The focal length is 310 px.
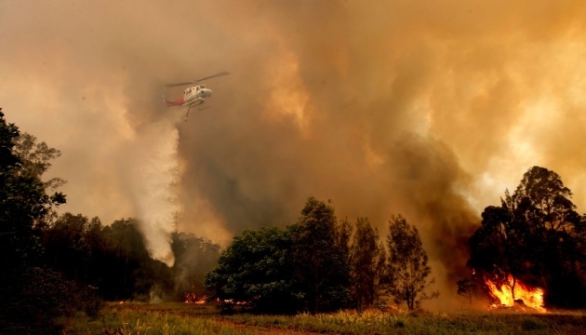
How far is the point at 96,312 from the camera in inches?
920

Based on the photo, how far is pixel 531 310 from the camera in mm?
40594

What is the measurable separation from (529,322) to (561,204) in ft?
89.7

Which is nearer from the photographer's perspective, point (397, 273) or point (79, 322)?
point (79, 322)

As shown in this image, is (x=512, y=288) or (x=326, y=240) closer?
(x=326, y=240)

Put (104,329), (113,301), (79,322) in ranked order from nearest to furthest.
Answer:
1. (104,329)
2. (79,322)
3. (113,301)

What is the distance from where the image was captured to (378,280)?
4528cm

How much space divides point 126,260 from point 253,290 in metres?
53.4

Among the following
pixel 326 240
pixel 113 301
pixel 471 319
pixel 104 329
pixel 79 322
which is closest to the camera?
pixel 104 329

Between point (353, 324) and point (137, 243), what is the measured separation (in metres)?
72.8

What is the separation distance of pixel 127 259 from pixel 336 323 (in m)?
66.7

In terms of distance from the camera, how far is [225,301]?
1567 inches

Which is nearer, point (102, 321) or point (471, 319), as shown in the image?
point (102, 321)

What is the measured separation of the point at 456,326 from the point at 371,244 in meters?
26.5

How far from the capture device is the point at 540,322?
2292 centimetres

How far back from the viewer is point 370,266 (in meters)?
46.7

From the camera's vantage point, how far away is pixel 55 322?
17141 millimetres

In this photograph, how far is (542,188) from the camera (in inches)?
1693

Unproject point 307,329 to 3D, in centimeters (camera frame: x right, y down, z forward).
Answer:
(104, 1167, 2217)

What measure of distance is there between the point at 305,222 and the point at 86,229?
62.9 meters

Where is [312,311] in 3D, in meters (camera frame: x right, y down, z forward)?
(2.16, 15.55, 33.38)

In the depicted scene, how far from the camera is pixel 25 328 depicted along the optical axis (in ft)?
38.9

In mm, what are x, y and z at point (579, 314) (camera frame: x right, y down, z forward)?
(31617, 16194, 34094)
